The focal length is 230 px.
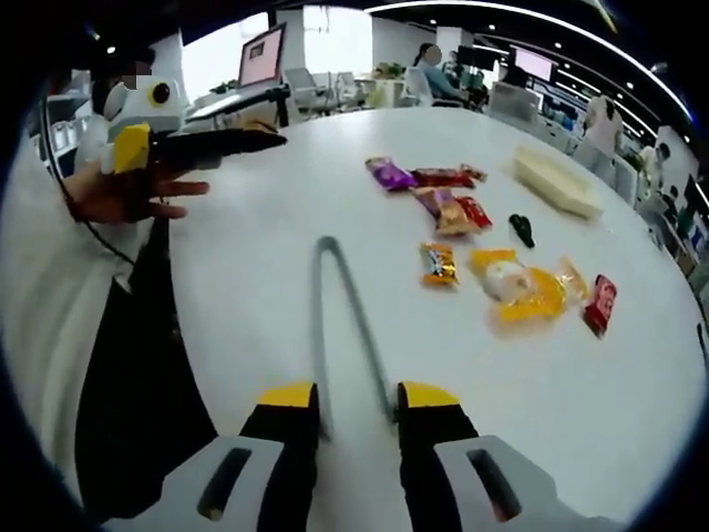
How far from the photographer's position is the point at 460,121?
574 mm

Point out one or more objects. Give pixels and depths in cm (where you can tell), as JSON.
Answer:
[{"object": "white table", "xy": [255, 244], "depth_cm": 19.8}, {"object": "container", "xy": [557, 183]}]

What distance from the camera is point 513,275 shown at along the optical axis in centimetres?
14.5

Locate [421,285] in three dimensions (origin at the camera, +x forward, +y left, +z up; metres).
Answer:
(0.166, -0.045, -0.007)

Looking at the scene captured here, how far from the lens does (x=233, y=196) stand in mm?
259

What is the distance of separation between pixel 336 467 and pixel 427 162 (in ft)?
1.203

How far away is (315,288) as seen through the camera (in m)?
0.166

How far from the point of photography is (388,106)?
9.881 feet

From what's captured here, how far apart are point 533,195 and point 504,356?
0.284 m

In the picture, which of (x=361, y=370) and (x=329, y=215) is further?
(x=329, y=215)

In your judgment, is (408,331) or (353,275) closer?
(408,331)

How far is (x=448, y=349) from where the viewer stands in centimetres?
13.4

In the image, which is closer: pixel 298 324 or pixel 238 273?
pixel 298 324

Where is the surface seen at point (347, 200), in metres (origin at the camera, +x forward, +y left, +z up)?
(0.240, 0.012, 0.080)

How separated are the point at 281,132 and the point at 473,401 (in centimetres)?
58.7

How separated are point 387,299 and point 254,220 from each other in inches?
6.33

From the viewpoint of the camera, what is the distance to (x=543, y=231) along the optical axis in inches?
8.45

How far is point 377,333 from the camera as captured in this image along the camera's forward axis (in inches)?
5.64
